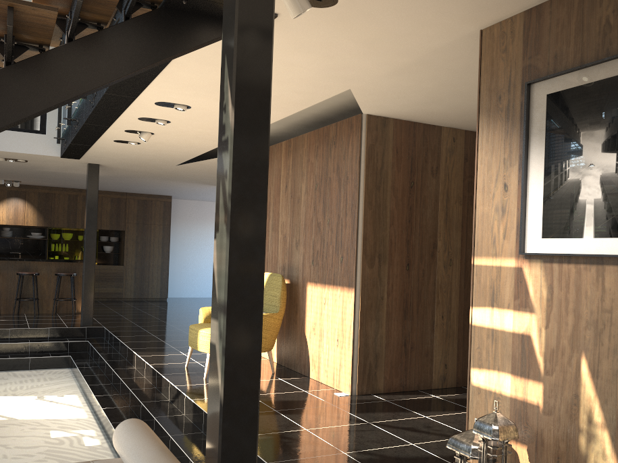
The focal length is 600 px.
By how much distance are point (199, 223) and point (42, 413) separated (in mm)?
10360

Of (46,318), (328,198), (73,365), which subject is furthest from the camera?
(46,318)

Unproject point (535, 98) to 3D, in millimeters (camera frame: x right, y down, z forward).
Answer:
(1176, -693, 3165)

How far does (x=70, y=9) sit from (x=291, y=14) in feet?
3.68

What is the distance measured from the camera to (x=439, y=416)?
16.6 feet

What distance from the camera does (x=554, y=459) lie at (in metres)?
2.95

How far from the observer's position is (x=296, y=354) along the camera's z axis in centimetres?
670

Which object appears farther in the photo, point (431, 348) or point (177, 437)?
point (431, 348)

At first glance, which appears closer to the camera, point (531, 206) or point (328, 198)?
point (531, 206)

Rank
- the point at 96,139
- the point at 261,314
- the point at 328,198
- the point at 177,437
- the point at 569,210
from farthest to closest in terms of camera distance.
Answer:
the point at 96,139 → the point at 328,198 → the point at 177,437 → the point at 569,210 → the point at 261,314

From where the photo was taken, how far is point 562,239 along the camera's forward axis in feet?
9.72

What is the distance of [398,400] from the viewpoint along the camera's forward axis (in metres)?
5.56

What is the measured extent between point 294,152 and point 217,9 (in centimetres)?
369

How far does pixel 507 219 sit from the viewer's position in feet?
10.9

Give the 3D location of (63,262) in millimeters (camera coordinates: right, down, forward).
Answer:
(-4765, 609, 11481)

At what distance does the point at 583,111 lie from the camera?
9.51 feet

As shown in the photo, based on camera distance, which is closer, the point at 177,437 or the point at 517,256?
the point at 517,256

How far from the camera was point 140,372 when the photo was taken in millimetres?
7139

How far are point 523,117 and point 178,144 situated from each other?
5.43 metres

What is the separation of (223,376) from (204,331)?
12.6 feet

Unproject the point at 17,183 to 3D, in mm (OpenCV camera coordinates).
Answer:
(-6422, -1062, 13062)

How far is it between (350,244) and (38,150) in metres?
5.77

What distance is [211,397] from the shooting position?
2563 mm
